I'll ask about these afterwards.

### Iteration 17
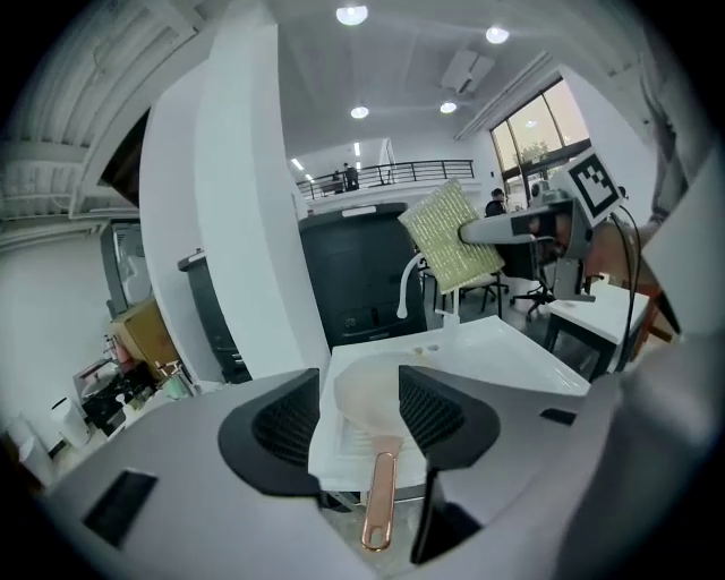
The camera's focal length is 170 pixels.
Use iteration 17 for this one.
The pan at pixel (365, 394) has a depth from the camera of 0.467 m.
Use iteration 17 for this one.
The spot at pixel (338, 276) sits 0.717 m from the camera.

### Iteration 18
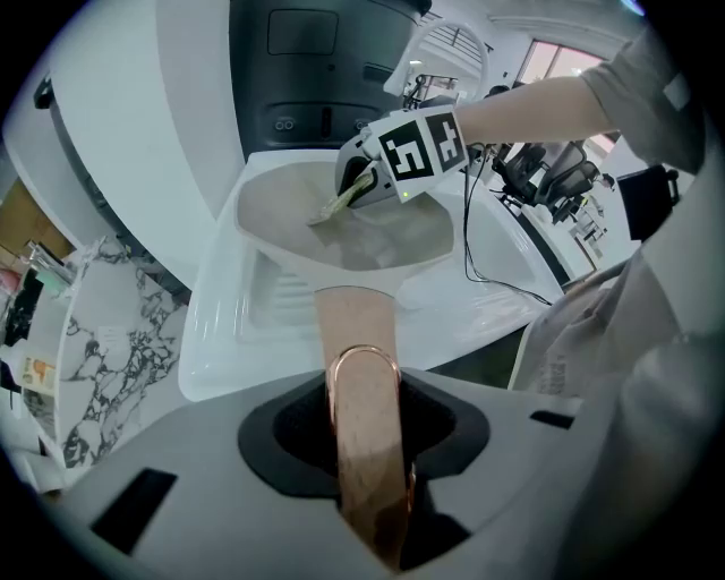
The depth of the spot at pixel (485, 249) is 0.367 m.
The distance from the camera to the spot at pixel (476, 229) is 0.388 m.
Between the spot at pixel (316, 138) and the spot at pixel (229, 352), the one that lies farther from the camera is the spot at pixel (316, 138).
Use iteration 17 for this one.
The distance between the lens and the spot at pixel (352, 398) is 0.436 m.
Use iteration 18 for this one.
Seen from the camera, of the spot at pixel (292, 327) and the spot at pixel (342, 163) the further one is the spot at pixel (342, 163).
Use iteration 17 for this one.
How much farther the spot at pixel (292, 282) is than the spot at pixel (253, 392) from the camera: 0.426 m.
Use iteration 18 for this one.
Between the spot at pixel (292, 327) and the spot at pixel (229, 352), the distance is 0.070 m.
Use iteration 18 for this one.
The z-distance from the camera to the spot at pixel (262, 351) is 0.149 m.
